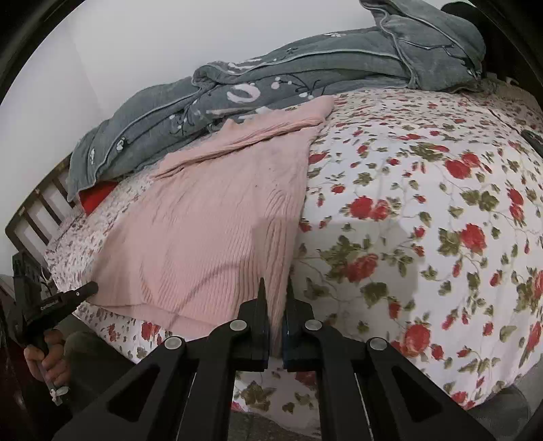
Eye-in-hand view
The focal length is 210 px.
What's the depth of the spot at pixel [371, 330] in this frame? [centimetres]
It's 10.0 centimetres away.

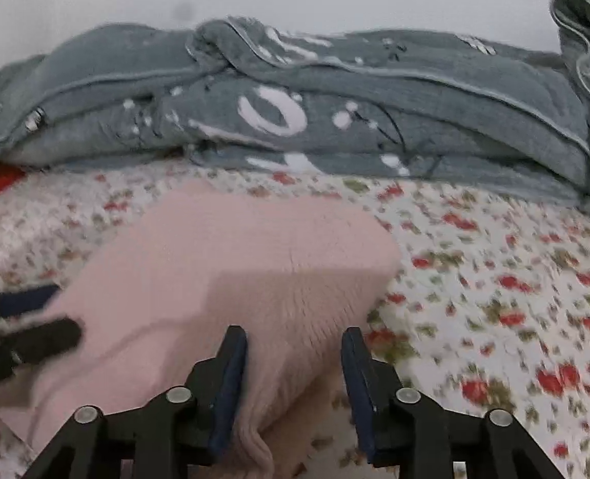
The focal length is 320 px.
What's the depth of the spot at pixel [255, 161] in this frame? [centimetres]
It's 42.5 centimetres away.

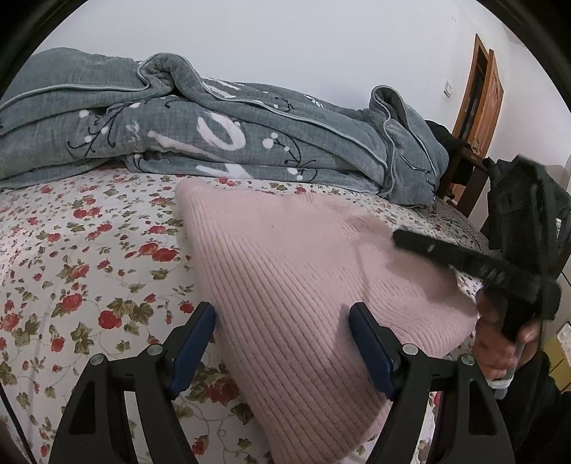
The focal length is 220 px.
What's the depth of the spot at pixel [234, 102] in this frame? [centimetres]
It's 34.8 centimetres away.

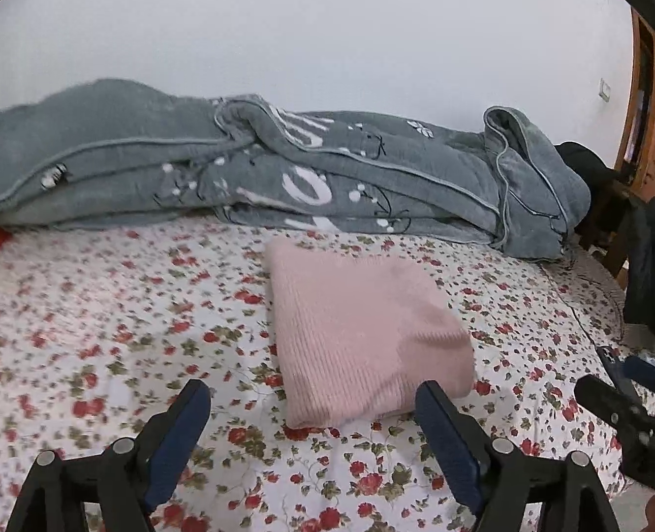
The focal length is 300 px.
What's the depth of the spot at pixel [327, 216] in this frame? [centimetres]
It's 58.1 centimetres away.

